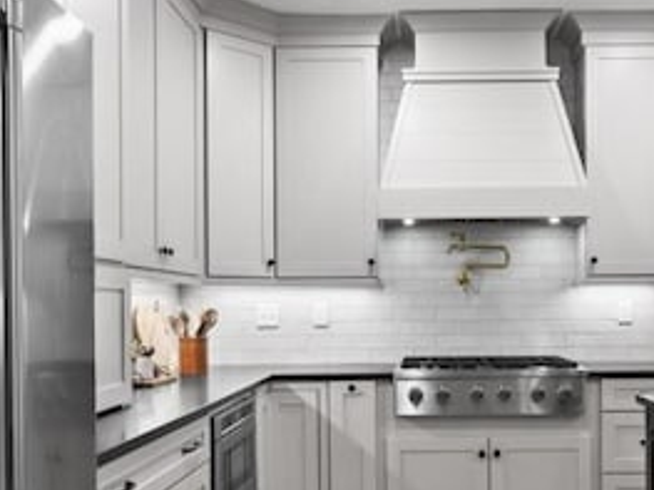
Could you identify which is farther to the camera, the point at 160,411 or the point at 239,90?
the point at 239,90

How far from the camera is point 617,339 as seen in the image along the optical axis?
426cm

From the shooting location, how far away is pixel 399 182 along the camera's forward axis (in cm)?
411

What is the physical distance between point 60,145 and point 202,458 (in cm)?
165

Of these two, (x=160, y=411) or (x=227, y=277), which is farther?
(x=227, y=277)

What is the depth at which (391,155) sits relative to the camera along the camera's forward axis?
13.6ft

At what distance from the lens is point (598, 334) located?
428 centimetres

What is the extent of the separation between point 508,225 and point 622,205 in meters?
0.67

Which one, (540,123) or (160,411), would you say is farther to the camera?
(540,123)

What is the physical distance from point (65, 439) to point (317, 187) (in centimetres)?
298

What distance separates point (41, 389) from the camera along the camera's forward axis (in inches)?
48.8

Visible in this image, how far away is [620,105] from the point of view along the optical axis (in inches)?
157

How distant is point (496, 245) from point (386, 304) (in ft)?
2.31

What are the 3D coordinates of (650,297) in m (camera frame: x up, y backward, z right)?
(-0.29, -4.26, 1.83)

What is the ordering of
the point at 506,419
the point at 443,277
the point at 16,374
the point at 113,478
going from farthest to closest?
the point at 443,277, the point at 506,419, the point at 113,478, the point at 16,374

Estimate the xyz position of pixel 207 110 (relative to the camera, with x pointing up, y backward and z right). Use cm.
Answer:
(64, -405, -56)

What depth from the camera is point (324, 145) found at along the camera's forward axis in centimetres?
423

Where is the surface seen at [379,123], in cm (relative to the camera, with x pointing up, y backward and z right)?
(67, -447, 31)

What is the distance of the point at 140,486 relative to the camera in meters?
2.13

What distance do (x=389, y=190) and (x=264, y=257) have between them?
2.39ft

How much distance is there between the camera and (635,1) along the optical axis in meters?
3.91

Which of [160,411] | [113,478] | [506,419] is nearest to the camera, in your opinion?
[113,478]

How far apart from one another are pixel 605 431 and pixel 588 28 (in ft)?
6.79
